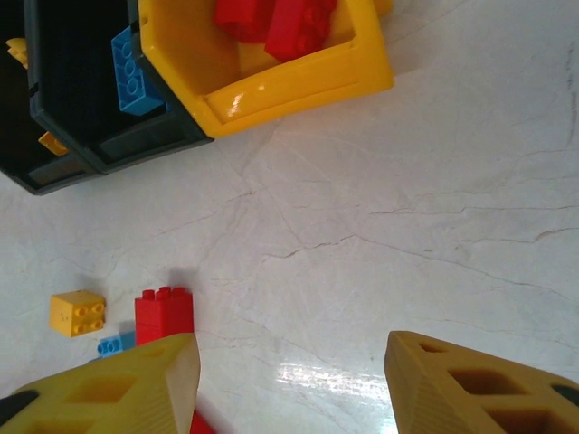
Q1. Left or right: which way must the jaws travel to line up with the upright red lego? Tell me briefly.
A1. Left, as far as I can tell.

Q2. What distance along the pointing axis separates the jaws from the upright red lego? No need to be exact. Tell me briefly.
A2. 0.13 m ahead.

